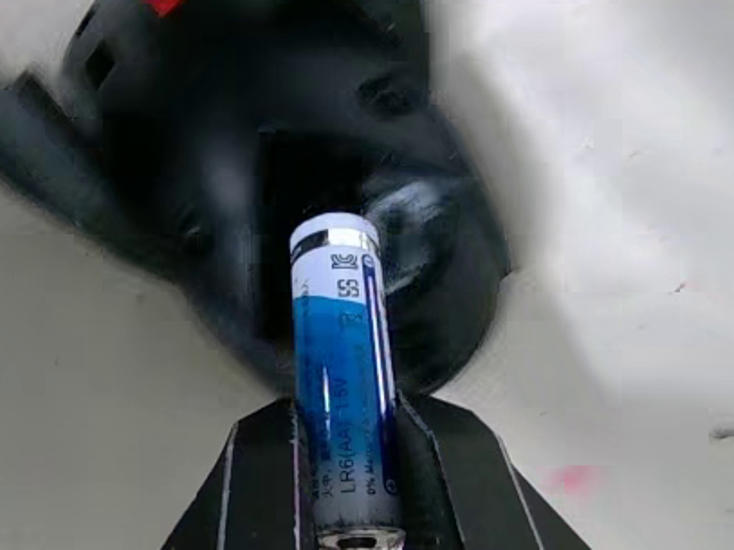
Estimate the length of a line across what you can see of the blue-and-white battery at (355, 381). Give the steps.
True span ≈ 1.3 cm
Edges: (296, 385), (391, 380)
Apparent span = √((391 − 296)² + (385 − 380)²) = 95 px
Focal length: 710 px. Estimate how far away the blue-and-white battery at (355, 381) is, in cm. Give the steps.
Depth = focal length × true span / apparent span = 710 × 1.3 / 95 = 9.7 cm
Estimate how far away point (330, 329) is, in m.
0.099
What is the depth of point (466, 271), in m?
0.125
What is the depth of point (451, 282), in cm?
12.5
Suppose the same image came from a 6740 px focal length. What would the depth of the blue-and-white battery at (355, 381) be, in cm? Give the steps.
Depth = focal length × true span / apparent span = 6740 × 1.3 / 95 = 92.2 cm
